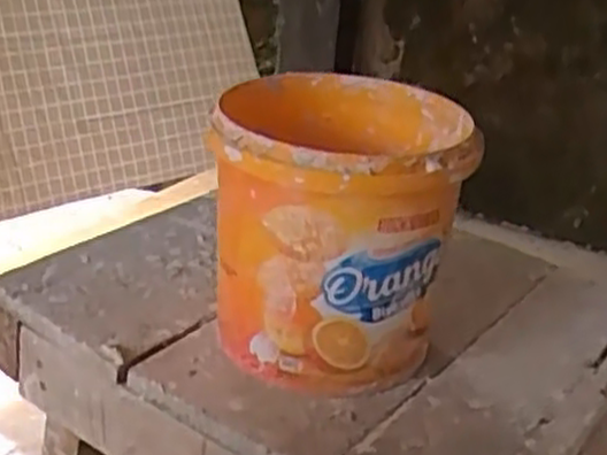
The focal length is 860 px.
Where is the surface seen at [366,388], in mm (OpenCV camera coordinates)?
(39, 101, 541)

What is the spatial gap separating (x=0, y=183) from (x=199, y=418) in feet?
5.324

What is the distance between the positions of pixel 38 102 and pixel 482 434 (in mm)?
1745

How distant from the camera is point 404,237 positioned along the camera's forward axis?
49.5 cm

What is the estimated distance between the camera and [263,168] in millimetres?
471

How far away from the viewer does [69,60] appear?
6.851ft

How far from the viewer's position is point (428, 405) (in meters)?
0.535

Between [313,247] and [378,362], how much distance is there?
9.2 centimetres

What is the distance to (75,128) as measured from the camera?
2.133m

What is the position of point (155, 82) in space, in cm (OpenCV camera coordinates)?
(-38.7, -38.1, 226.4)

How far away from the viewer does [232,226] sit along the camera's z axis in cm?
51.6

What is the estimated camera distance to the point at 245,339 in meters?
0.542

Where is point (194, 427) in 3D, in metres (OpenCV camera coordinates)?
(-0.065, 0.120, 0.517)

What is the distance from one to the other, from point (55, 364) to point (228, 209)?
0.176 metres

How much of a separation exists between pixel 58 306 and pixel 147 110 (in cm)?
171.0

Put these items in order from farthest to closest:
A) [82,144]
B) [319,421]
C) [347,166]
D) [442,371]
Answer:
1. [82,144]
2. [442,371]
3. [319,421]
4. [347,166]

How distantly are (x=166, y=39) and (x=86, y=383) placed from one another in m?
1.852

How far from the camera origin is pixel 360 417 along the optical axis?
1.709ft

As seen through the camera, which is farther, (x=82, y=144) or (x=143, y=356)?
(x=82, y=144)

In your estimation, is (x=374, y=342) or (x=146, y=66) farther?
(x=146, y=66)

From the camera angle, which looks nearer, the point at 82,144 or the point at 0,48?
the point at 0,48

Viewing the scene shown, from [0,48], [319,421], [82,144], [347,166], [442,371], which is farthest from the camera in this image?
[82,144]

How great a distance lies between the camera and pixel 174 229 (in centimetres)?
71.1
